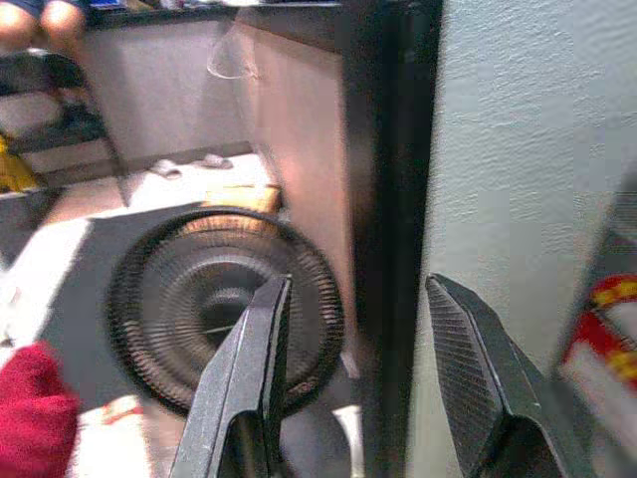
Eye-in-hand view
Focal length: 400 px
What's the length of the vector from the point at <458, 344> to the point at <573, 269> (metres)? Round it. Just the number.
0.44
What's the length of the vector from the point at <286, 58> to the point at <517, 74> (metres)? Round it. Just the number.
0.64
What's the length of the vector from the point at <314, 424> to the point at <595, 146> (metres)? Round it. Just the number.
0.75
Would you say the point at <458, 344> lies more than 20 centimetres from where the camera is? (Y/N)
N.
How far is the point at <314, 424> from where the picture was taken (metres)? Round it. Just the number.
0.87
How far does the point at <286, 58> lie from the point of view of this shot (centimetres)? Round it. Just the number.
84
